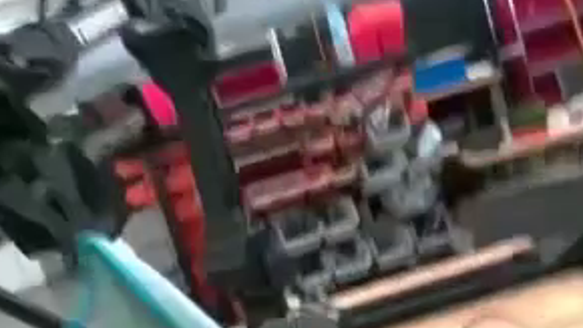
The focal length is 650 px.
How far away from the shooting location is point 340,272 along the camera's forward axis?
97.07 inches

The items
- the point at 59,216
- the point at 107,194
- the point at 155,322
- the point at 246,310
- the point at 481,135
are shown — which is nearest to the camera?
the point at 155,322

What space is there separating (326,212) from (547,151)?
2.809 feet

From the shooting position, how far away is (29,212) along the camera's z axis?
0.38 metres

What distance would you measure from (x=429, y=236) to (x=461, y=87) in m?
2.41

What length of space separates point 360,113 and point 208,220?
175.4cm

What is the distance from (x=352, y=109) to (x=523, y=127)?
2.192ft

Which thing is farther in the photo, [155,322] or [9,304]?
[9,304]

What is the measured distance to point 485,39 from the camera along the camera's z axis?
5.08m

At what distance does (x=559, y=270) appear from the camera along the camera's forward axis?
30.55 inches

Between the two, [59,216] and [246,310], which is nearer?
[59,216]

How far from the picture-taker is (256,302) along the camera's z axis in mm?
754

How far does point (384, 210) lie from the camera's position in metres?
2.50

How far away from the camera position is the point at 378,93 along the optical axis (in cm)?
246.1

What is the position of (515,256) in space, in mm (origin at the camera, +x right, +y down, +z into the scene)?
(277, 118, 834)

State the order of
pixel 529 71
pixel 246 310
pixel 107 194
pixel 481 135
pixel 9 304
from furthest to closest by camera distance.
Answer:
pixel 529 71, pixel 481 135, pixel 246 310, pixel 9 304, pixel 107 194

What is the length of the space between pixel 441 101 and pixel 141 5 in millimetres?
4272

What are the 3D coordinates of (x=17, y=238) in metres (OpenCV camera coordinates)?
(-0.175, 0.047, 0.395)

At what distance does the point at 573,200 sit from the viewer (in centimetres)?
208.1

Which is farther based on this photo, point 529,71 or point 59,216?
point 529,71

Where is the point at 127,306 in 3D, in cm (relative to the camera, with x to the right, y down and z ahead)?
(-9.2, 8.0, 35.1)

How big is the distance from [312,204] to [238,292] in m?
1.72

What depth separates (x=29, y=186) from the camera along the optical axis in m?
0.39
